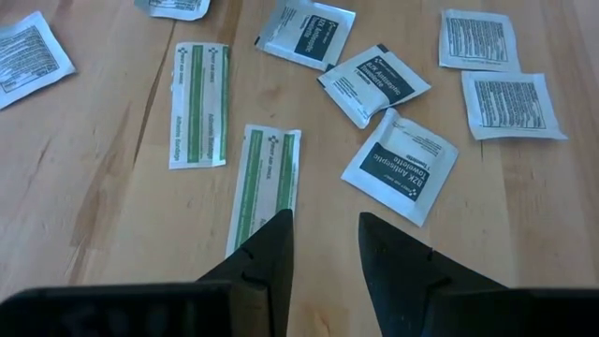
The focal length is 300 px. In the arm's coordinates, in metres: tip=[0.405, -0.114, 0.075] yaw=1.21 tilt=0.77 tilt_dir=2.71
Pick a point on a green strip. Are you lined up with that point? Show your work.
Green strip: pixel (253, 168)
Spot straight below the gripper: (314, 250)
Gap right in the picture ~ -0.035 m
Gap up in the picture ~ 0.047 m
Picture right, in the arm's axes = (cos(yaw), sin(yaw)) = (cos(1.21), sin(1.21)) = (0.353, 0.936)
Picture up, in the arm's axes = (-sin(yaw), cos(yaw)) = (-0.936, 0.353)
Move = gap right * picture right + gap up * picture up = -0.035 * (0.353, 0.936) + 0.047 * (-0.936, 0.353) = (-0.056, -0.016) m
Goal = tip + move = (0.405, -0.114) + (-0.056, -0.016) = (0.349, -0.130) m
Length of the move = sqrt((-0.056)**2 + (-0.016)**2) = 0.058 m
Lined up (within 0.02 m)? 0.058 >= 0.02, so no
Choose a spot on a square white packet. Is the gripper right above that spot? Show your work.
Square white packet: pixel (508, 101)
Spot straight below the gripper: (314, 250)
Gap right in the picture ~ 0.127 m
Gap up in the picture ~ 0.093 m
Picture right, in the arm's axes = (cos(yaw), sin(yaw)) = (cos(1.21), sin(1.21)) = (0.353, 0.936)
Picture up, in the arm's axes = (-sin(yaw), cos(yaw)) = (-0.936, 0.353)
Move = gap right * picture right + gap up * picture up = 0.127 * (0.353, 0.936) + 0.093 * (-0.936, 0.353) = (-0.042, 0.152) m
Goal = tip + move = (0.405, -0.114) + (-0.042, 0.152) = (0.363, 0.038) m
Length of the move = sqrt((-0.042)**2 + 0.152**2) = 0.158 m
Lined up (within 0.02 m)? 0.158 >= 0.02, so no
